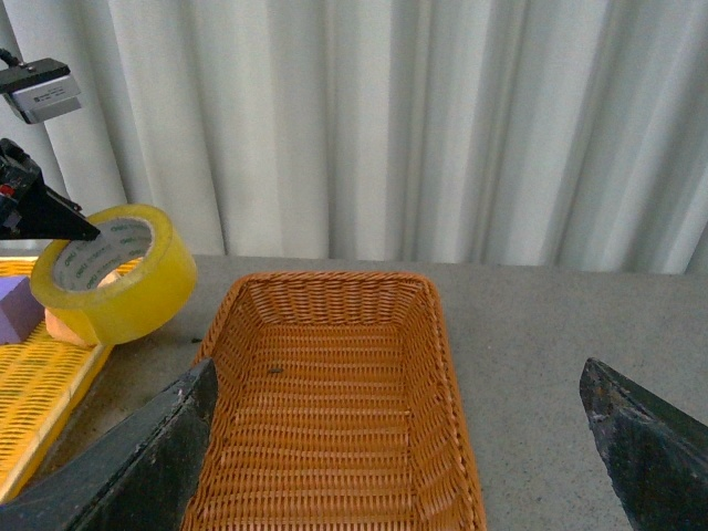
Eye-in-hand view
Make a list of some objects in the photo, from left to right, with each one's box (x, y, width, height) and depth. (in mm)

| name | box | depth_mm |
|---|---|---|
| white curtain | [0, 0, 708, 273] | 592 |
| purple box | [0, 275, 44, 69] | 524 |
| yellow plastic crate | [0, 259, 112, 243] | 476 |
| orange object | [44, 270, 78, 76] | 498 |
| orange object | [181, 272, 305, 259] | 434 |

